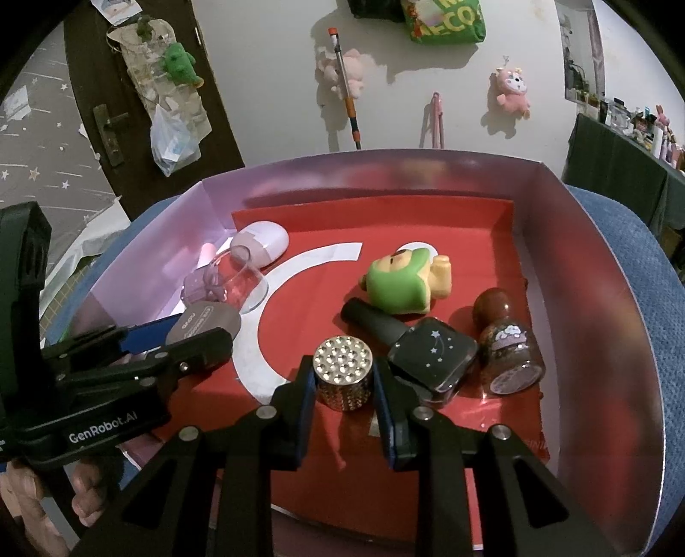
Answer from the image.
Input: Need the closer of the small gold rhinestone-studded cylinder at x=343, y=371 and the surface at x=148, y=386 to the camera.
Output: the surface at x=148, y=386
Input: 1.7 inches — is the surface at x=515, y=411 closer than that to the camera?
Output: no
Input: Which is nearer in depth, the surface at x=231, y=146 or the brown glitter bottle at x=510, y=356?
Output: the brown glitter bottle at x=510, y=356
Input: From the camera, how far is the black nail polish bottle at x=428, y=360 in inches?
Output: 4.2 inches
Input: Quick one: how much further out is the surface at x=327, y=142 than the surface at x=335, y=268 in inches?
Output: 38.5 inches
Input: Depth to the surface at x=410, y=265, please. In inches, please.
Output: 5.2 inches
